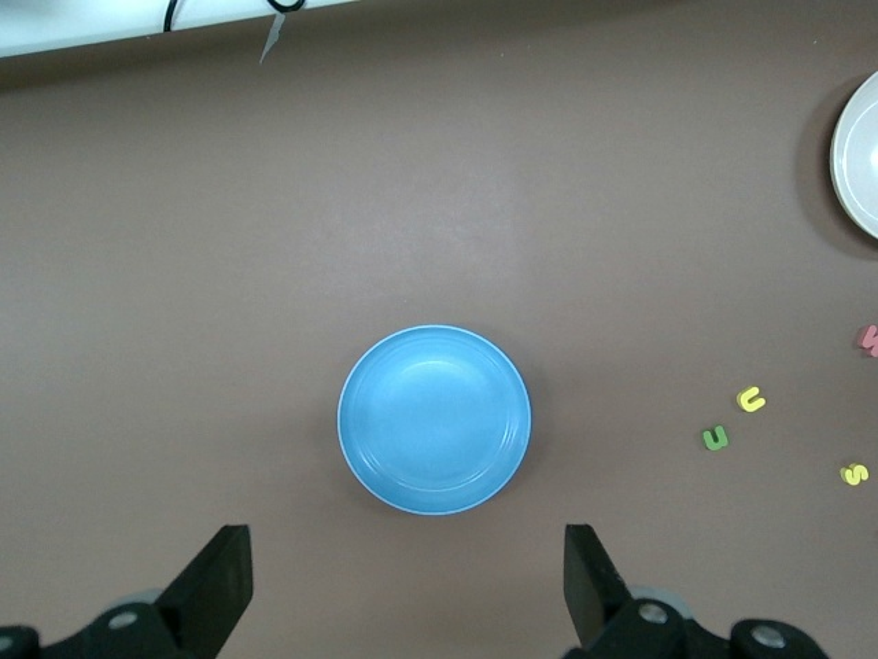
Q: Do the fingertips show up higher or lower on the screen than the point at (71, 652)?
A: higher
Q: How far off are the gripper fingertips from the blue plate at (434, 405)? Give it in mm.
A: approx. 399 mm
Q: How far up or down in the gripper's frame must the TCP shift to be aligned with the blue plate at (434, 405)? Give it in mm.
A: down by 47 mm
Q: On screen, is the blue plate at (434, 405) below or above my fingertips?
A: above
